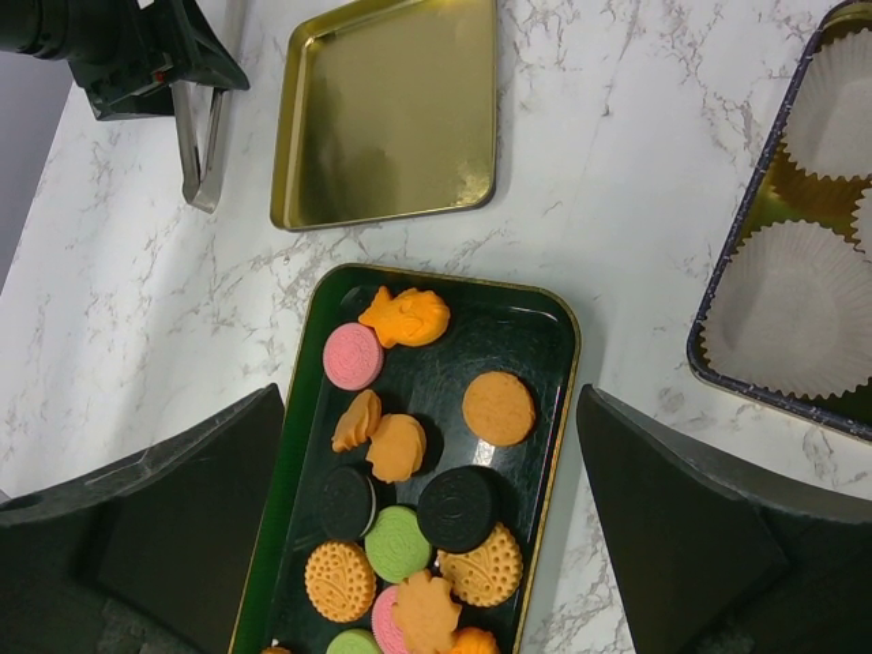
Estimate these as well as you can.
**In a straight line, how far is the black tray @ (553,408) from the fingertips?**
16.3 cm

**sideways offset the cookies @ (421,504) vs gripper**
left by 0.5 cm

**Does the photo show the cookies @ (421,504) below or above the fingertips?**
below

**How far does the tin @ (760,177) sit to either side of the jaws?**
right by 14.6 cm

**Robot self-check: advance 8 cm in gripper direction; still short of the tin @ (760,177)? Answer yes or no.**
yes

